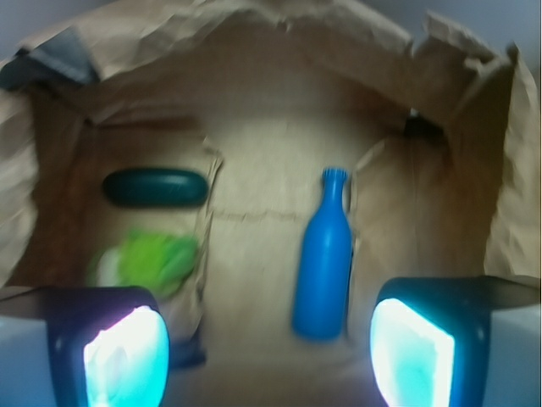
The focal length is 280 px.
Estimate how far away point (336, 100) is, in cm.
19.7
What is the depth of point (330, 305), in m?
0.171
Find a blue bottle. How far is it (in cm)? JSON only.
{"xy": [324, 263], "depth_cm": 17.6}
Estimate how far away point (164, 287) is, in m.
0.163
